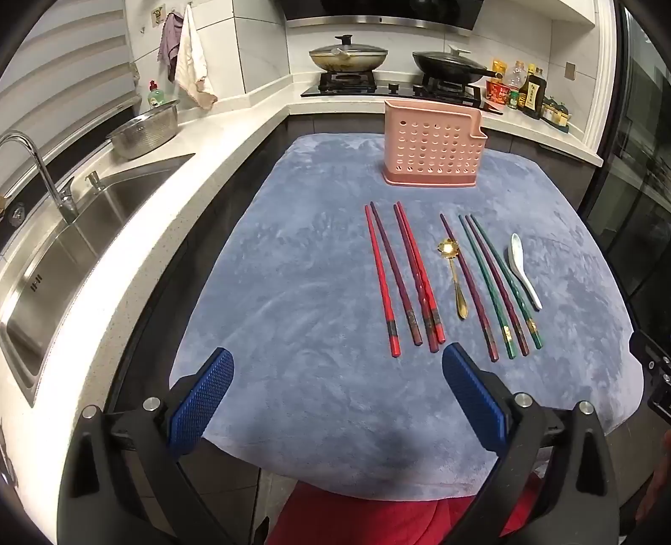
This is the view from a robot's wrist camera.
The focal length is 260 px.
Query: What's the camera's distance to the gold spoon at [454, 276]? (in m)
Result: Roughly 0.306 metres.
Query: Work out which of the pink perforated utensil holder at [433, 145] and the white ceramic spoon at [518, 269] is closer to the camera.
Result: The nearer one is the white ceramic spoon.
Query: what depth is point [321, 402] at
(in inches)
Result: The depth is 8.7 inches.
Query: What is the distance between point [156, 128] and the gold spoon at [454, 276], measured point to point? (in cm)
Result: Close to 82.6 centimetres.
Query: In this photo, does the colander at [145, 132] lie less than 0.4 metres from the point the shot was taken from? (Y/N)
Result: N.
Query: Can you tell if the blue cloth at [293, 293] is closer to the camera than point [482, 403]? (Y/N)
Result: N.
